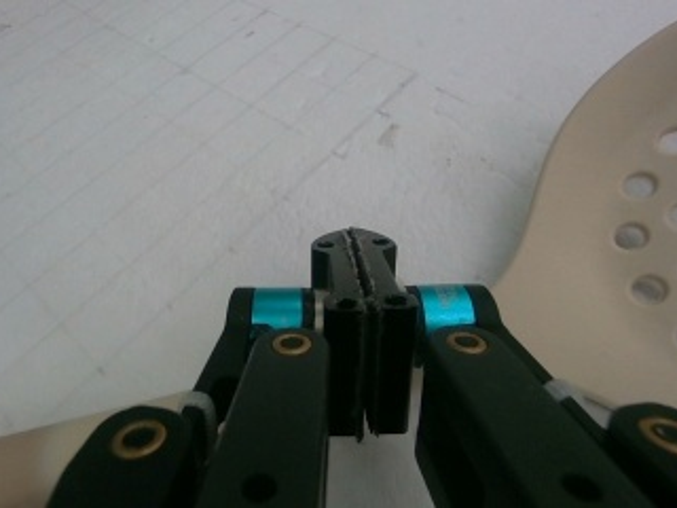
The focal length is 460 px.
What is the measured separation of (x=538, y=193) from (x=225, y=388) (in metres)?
0.083

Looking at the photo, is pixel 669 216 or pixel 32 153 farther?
pixel 32 153

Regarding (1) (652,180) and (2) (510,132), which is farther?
(2) (510,132)

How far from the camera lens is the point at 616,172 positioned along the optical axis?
0.109 metres

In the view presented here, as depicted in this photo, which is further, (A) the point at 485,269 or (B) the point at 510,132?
(B) the point at 510,132

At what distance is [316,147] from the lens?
0.152m

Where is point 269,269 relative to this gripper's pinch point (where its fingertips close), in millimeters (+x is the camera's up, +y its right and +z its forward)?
(4, -19, 16)

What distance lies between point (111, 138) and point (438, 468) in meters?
0.153

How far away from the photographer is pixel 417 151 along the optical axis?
0.488 feet

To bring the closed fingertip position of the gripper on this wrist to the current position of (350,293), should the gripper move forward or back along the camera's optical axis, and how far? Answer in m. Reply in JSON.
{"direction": "back", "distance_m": 0.032}

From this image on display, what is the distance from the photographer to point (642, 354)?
97mm

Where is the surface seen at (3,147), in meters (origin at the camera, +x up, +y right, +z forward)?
(0.040, -0.126, 0.162)

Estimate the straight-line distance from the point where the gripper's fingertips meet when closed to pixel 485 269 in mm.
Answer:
40

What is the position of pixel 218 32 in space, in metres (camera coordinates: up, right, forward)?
(0.094, -0.051, 0.191)

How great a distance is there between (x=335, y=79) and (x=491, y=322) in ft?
0.396

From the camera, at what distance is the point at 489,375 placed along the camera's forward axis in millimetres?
63

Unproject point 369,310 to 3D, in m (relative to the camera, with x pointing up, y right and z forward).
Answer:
(-0.009, 0.005, 0.078)

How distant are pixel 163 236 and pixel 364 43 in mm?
109

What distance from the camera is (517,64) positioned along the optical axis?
0.547ft

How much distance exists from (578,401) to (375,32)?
0.161 metres

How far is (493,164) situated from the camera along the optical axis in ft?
0.472

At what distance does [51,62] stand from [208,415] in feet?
0.636

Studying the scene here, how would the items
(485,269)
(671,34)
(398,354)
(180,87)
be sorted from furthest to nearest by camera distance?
(180,87) → (485,269) → (671,34) → (398,354)

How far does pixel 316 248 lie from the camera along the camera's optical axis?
9.8 centimetres

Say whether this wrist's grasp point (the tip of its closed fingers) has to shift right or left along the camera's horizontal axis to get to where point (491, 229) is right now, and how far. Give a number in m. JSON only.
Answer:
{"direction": "right", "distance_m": 0.042}

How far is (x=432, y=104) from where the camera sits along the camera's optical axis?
0.159 metres

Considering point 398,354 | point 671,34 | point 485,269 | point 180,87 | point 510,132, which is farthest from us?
point 180,87
